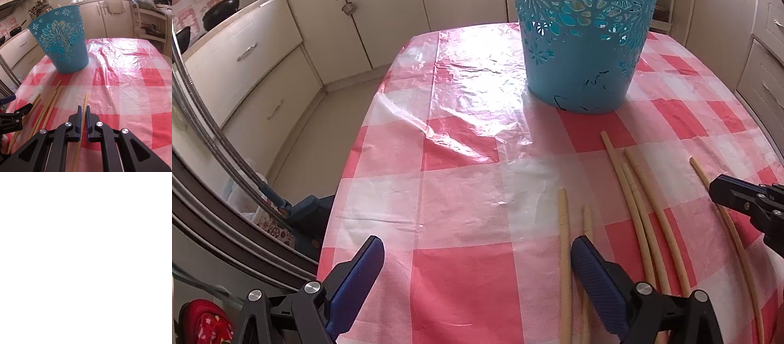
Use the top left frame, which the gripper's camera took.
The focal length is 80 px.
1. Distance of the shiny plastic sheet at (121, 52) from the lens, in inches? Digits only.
8.5
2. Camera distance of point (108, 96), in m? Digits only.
0.138
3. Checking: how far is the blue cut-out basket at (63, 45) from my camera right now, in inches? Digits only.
5.7
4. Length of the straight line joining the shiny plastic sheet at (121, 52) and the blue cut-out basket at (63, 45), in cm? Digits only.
16.9
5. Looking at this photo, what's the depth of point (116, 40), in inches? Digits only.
11.2
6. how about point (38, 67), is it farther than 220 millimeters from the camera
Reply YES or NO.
YES
